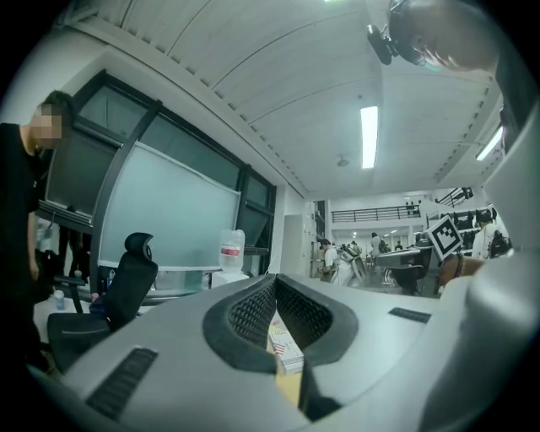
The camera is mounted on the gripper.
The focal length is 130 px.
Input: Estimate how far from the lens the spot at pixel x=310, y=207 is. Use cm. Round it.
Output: About 421 cm from the camera.
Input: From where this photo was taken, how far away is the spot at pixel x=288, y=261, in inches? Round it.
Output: I'd estimate 90 in.
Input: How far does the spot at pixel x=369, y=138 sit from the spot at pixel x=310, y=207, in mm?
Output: My estimate is 3080 mm.
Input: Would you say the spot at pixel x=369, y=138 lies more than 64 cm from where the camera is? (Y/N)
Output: Y
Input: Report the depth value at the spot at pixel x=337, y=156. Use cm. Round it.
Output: Around 211 cm.
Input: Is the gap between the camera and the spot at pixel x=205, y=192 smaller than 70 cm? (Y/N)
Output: N
